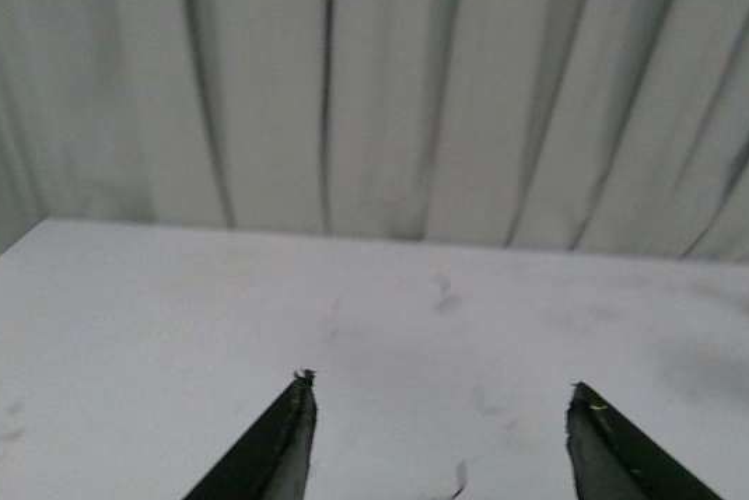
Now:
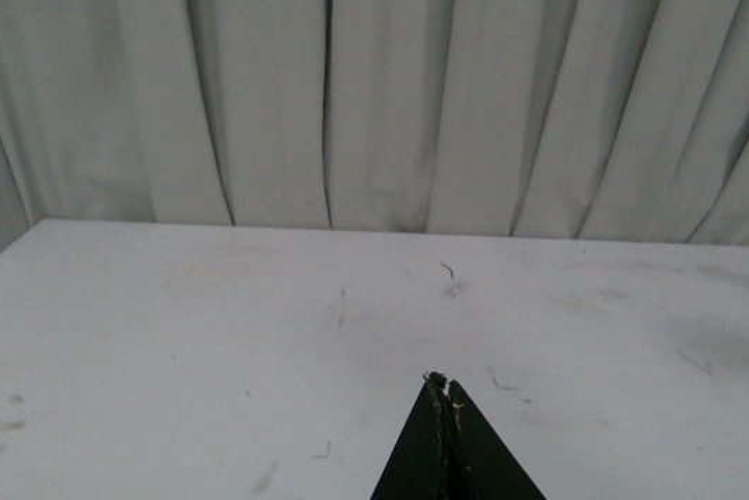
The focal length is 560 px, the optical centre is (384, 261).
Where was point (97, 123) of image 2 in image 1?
[97, 127]
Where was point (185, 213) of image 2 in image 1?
[185, 216]
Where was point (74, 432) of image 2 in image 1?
[69, 444]
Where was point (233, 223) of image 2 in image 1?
[231, 227]
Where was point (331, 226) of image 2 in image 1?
[328, 232]
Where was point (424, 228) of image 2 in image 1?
[421, 238]
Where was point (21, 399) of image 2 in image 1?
[20, 409]
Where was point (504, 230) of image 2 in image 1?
[501, 241]
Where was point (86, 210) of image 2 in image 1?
[87, 210]
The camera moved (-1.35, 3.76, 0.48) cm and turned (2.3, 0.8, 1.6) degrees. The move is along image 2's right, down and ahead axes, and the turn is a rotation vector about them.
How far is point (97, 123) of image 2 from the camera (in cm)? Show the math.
Match in image 1: (97, 127)
Lens distortion: small
With the camera's turn undone = (97, 127) rotated by (-2.3, -0.8, -1.6) degrees = (86, 158)
Parallax in y = 158 − 123 = 35 px
Pixels from centre = 158 − 261 = -103 px
Depth = (focal length × move down − pixels from centre × move ahead) / parallax = (560 × 3.76 − (-103) × 0.48) / 35 = (2105.6 − (-49.44)) / 35 = 2155.04 / 35 = 61.6 cm
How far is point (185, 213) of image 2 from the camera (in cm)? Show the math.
Match in image 1: (185, 216)
Lens distortion: small
With the camera's turn undone = (185, 216) rotated by (-2.3, -0.8, -1.6) degrees = (176, 244)
Parallax in y = 244 − 213 = 31 px
Pixels from centre = 244 − 261 = -17 px
Depth = (focal length × move down − pixels from centre × move ahead) / parallax = (560 × 3.76 − (-17) × 0.48) / 31 = (2105.6 − (-8.16)) / 31 = 2113.76 / 31 = 68.2 cm
